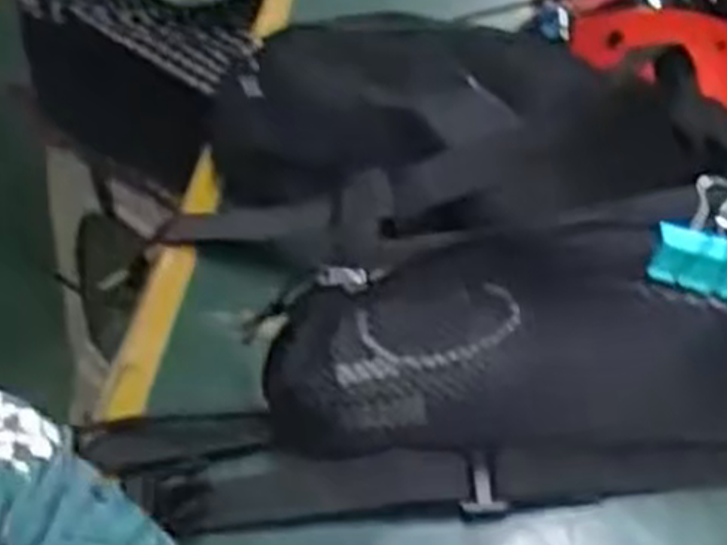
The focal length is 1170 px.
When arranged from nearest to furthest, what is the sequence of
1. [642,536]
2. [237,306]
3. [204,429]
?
1. [642,536]
2. [204,429]
3. [237,306]

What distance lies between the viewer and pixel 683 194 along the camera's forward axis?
51.6cm

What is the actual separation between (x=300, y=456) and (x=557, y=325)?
0.12 metres

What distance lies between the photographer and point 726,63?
645mm

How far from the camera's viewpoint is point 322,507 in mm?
494

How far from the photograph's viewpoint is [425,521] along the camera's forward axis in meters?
0.48

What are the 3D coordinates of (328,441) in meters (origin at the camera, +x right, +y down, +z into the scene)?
(-0.015, 0.072, 0.507)

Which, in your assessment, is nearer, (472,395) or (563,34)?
(472,395)

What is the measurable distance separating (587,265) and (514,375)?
2.22 inches

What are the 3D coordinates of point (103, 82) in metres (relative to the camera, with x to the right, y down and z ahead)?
(-0.237, -0.173, 1.073)

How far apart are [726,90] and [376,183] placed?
8.42 inches

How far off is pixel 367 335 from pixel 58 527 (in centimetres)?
18.8

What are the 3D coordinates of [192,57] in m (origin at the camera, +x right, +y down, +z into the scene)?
(-0.143, -0.181, 0.986)

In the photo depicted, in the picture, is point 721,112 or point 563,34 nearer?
point 721,112

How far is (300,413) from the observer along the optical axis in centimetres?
51.0

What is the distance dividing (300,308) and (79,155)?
73.3 cm

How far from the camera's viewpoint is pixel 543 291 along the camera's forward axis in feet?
1.60

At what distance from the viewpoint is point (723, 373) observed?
0.48 meters

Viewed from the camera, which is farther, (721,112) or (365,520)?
(721,112)

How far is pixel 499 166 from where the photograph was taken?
574 mm

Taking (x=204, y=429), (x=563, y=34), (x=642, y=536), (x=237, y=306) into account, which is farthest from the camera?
(x=563, y=34)

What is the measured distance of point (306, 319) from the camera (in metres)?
0.51

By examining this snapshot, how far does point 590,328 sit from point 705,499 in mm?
83
